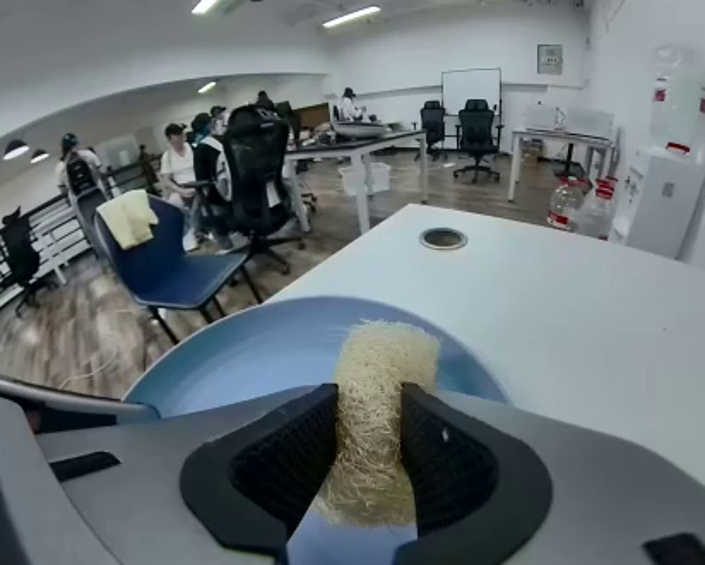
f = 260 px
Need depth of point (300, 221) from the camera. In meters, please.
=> Approx. 2.36 metres.
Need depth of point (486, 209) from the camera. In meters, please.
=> Approx. 2.31 metres.
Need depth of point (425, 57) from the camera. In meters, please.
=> Approx. 4.10 metres.
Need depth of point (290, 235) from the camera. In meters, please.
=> Approx. 2.38 metres.
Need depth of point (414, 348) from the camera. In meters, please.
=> Approx. 0.11 metres.
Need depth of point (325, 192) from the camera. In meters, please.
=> Approx. 3.43 metres.
